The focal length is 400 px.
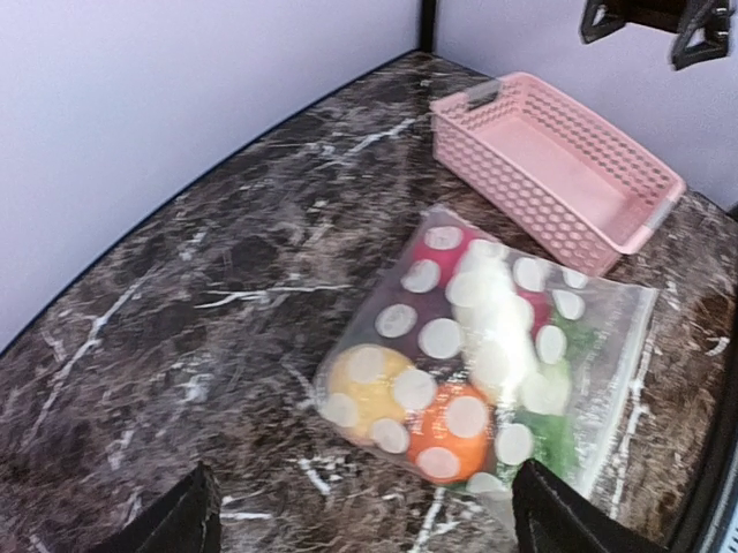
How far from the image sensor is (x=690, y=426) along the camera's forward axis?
300mm

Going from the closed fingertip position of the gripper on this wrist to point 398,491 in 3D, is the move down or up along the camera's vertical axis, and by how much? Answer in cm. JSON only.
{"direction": "down", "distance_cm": 12.6}

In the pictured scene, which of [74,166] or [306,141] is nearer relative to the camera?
[74,166]

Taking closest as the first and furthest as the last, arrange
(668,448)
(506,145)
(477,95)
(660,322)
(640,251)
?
(668,448) → (660,322) → (640,251) → (477,95) → (506,145)

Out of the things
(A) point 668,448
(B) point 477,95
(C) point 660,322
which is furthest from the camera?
(B) point 477,95

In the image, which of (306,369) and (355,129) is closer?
(306,369)

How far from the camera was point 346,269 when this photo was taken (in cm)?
42.6

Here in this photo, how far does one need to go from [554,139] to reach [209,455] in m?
0.617

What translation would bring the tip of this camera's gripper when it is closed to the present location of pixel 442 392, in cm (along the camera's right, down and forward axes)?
(5.5, 2.5, 17.1)

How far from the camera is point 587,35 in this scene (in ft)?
0.780

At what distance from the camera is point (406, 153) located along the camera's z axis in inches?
20.76

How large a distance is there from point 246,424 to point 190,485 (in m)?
0.279

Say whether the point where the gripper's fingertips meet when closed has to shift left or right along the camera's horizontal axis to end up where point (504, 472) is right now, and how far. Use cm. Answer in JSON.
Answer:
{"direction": "right", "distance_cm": 9.9}

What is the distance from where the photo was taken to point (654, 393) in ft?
1.071

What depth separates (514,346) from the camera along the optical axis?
0.260 m

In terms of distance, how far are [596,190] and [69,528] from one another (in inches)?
30.03

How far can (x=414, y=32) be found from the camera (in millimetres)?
723

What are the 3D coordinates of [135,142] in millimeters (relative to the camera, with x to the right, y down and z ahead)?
(-288, -175, 433)

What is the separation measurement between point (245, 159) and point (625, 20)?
0.498 m

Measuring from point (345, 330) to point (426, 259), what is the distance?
0.117 metres

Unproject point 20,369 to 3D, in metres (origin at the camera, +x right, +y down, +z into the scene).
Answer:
(-0.426, 0.114, 0.361)

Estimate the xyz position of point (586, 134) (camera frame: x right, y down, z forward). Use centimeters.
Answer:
(32.9, -20.9, 48.3)

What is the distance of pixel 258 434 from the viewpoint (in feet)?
1.085

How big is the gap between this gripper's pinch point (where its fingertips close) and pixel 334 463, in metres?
0.249

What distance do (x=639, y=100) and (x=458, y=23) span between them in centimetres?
39.2

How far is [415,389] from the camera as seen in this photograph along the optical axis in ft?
0.885

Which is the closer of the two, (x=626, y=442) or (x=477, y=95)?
(x=626, y=442)
